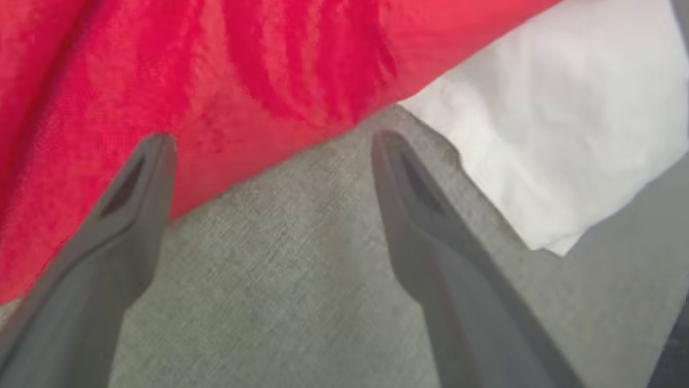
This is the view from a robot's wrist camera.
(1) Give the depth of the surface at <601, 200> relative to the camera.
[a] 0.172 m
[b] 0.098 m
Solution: [a]
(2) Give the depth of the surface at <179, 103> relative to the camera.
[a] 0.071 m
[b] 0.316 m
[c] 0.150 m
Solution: [c]
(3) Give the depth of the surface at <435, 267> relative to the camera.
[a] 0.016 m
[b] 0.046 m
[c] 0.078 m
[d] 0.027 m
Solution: [c]
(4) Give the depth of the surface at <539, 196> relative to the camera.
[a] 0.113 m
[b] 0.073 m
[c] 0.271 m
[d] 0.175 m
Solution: [d]
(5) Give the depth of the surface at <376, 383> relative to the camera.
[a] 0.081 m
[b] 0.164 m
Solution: [b]
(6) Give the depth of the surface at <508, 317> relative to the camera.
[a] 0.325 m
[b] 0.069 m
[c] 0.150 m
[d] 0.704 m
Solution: [b]
